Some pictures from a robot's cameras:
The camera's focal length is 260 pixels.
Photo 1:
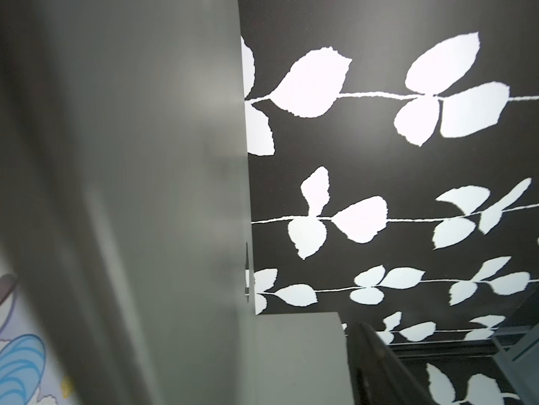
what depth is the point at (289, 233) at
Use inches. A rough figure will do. 19 inches
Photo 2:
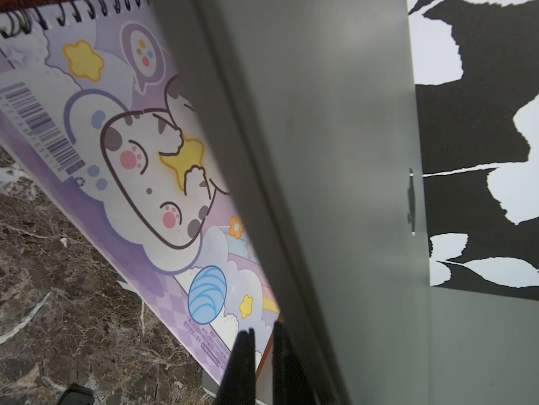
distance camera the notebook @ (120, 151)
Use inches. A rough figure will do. 6 inches
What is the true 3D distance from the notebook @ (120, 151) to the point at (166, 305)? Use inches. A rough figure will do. 4 inches
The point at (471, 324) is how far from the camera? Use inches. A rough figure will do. 9 inches
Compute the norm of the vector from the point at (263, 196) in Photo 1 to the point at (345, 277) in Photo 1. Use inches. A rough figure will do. 11 inches
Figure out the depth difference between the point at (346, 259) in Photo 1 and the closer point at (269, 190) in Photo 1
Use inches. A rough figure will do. 4 inches
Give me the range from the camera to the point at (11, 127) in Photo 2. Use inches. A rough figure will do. 4 inches
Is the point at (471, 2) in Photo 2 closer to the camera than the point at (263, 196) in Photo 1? yes
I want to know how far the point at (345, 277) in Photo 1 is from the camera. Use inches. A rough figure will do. 23 inches
